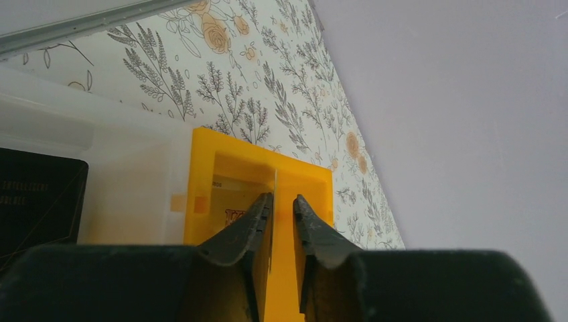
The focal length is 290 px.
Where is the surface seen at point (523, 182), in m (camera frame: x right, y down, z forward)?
(0.323, 0.025, 0.386)

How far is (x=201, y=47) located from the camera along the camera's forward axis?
23.2cm

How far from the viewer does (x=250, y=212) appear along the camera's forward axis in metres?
0.112

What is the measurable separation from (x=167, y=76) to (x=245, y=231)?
0.517 ft

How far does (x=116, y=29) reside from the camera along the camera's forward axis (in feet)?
0.598

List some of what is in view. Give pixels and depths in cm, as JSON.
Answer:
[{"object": "white bin", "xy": [133, 180], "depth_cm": 12.7}, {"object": "orange bin", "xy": [315, 176], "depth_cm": 19.7}, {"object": "thin credit card", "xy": [274, 184], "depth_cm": 20.2}, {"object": "printed card", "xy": [228, 202], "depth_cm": 18.7}]

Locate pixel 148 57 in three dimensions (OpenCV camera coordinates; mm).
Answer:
(-94, -73, 196)

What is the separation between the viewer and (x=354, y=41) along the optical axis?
0.385 metres

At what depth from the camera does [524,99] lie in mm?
331

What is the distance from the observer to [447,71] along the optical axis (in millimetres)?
352

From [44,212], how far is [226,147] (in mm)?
84

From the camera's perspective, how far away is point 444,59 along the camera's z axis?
0.347 metres

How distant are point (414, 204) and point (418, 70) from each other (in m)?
0.234

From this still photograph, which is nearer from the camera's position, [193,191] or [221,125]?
[193,191]

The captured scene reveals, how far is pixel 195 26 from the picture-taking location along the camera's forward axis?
9.04 inches

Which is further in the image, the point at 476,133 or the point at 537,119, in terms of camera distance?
the point at 476,133

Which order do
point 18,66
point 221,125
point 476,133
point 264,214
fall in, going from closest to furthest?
point 264,214, point 18,66, point 221,125, point 476,133

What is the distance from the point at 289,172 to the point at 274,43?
18.9cm
